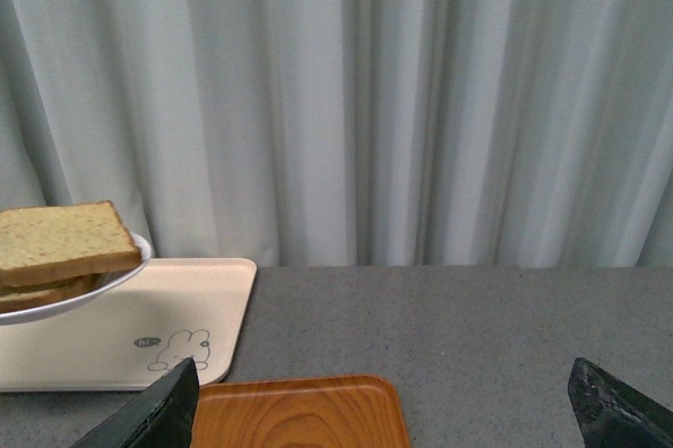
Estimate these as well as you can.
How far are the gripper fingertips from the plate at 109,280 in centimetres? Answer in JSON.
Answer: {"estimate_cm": 39.1}
